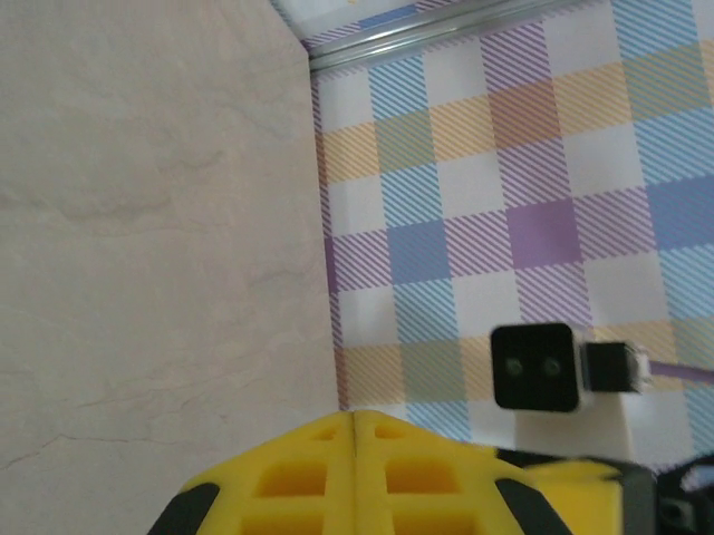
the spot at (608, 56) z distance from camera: 597 millimetres.
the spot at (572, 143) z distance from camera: 603 millimetres.
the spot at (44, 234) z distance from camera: 228 millimetres.
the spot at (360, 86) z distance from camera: 708 millimetres.
